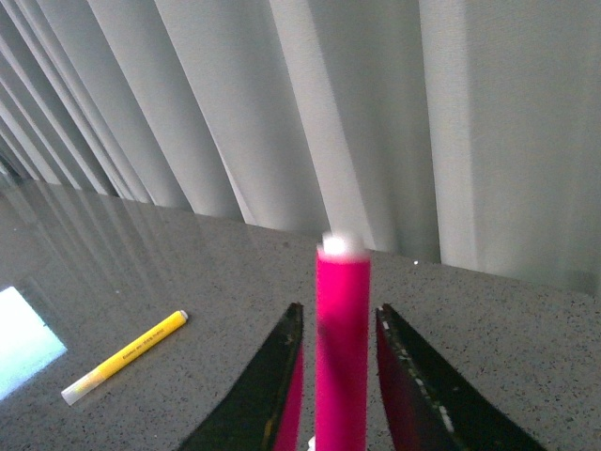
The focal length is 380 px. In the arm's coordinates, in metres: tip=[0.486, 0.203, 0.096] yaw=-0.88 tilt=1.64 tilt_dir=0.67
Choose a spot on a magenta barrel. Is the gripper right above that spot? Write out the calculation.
Magenta barrel: at (341, 356)
Going straight down, the gripper lands at: (329, 314)
Gap right in the picture ≈ 0.001 m
Gap up in the picture ≈ -0.010 m
Picture right, in the arm's axes = (cos(yaw), sin(yaw)) = (cos(-0.88), sin(-0.88)) = (0.637, -0.771)
Picture up, in the arm's axes = (-sin(yaw), cos(yaw)) = (0.771, 0.637)
Move = gap right × picture right + gap up × picture up = 0.001 × (0.637, -0.771) + (-0.010) × (0.771, 0.637) = (-0.007, -0.007) m
Goal = tip + move = (0.486, 0.203) + (-0.007, -0.007) = (0.479, 0.196) m
Distance to move = √((-0.007)² + (-0.007)²) = 0.010 m
Lined up (within 0.02 m)? 0.010 < 0.02, so yes
